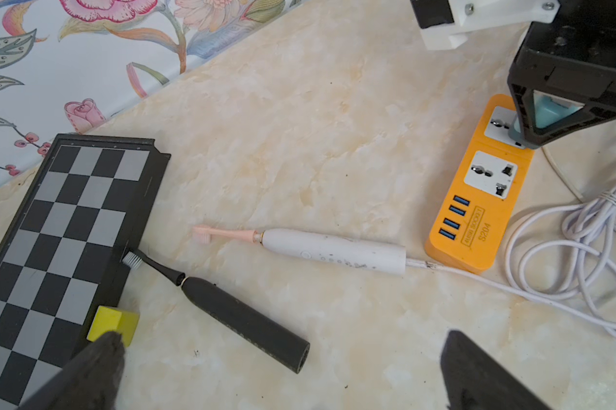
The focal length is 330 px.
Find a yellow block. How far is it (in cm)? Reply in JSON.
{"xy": [112, 320], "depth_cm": 31.3}
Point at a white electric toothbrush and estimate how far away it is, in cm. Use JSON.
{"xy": [330, 252], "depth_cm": 30.2}
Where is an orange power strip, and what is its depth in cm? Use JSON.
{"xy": [478, 189], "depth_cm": 28.0}
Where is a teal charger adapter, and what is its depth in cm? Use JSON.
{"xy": [549, 114], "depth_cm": 22.4}
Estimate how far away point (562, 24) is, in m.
0.194
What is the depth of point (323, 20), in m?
0.457
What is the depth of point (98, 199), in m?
0.372
